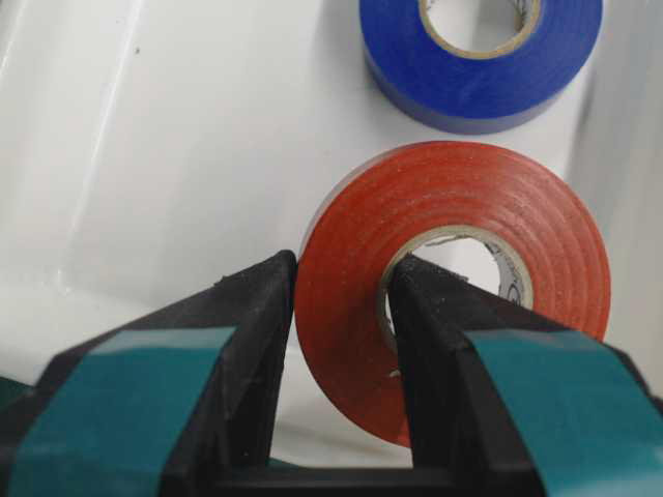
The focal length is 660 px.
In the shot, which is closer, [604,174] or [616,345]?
[616,345]

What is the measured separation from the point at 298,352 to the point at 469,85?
0.329 feet

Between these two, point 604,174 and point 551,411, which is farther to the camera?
point 604,174

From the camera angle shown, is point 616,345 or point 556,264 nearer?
point 556,264

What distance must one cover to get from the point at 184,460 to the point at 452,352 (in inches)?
1.46

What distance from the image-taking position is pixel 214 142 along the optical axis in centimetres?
22.9

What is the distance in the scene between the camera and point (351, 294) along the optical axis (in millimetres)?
136

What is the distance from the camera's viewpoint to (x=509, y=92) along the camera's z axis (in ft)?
0.656

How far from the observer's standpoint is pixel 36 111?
0.735 ft

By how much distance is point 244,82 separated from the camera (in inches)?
9.09

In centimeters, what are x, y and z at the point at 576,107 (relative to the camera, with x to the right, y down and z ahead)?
(8.4, -4.5, 21.7)

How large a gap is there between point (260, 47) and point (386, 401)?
5.62 inches

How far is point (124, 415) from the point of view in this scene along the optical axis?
0.229 feet

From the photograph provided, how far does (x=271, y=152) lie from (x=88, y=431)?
167 millimetres

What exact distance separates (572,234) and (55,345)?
17.1 centimetres

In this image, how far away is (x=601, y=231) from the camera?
8.32 inches

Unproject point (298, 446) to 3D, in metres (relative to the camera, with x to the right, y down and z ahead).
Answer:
(-0.006, 0.055, 0.178)

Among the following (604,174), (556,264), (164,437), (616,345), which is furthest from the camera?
(604,174)

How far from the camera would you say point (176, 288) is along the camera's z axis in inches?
8.86

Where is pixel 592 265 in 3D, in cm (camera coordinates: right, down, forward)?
(5.5, 0.4, 13.4)

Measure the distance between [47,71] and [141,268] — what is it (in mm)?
75

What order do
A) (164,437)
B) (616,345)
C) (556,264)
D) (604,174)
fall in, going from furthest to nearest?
(604,174), (616,345), (556,264), (164,437)

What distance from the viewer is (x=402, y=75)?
0.204m
